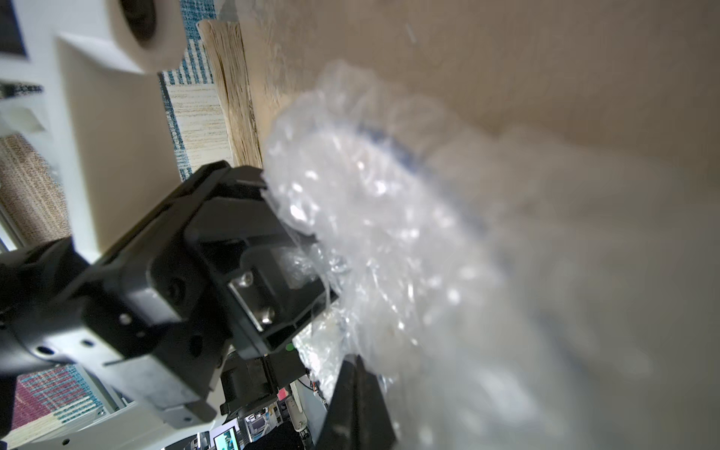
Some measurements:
(1) camera to pixel 89,201 distance pls
(in inches) Answer in JSON.
Solution: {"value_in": 2.9}
(2) Could you estimate how far pixel 523,122 is from the camera (inches)? Answer in JSON.
Solution: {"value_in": 3.1}
(3) In this picture, how far from the camera is pixel 57,113 (inches)? Answer in JSON.
Solution: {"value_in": 2.5}
(4) i need the depth for pixel 127,336
(in inches) Answer in JSON.
Solution: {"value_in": 2.8}
(5) Camera-to-pixel 68,65 range (inches)? Answer in JSON.
Solution: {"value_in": 2.4}
